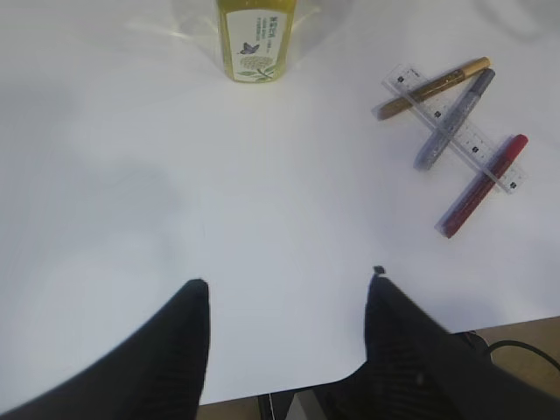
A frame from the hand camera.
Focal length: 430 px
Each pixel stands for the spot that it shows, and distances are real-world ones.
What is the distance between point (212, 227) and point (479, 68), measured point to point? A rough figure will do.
314 mm.

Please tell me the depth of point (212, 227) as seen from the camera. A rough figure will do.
405 mm.

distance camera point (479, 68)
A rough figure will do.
443 mm.

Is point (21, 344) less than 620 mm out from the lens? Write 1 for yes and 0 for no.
1

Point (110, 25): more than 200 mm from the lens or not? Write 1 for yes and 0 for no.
1

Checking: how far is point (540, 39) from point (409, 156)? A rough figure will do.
199 mm.

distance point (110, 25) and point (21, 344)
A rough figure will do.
305 mm.

